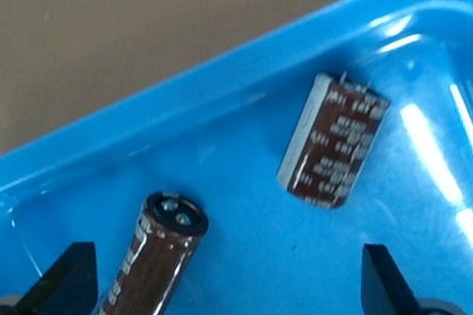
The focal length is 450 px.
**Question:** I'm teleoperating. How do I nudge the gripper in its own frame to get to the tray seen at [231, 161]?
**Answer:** left: 0.1cm, then up: 3.1cm, then forward: 3.6cm

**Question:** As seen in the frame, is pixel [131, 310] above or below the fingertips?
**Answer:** below

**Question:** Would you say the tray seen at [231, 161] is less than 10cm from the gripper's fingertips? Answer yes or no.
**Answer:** yes

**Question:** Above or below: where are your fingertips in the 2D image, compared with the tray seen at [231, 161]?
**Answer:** below

